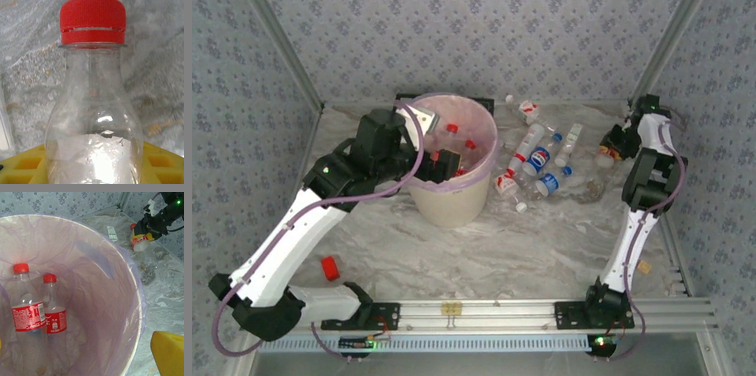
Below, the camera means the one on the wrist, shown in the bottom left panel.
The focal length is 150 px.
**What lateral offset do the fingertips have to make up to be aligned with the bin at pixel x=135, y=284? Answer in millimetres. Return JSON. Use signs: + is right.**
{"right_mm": 75}

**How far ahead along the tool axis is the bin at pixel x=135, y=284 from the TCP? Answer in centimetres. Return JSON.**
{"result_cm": 10.0}

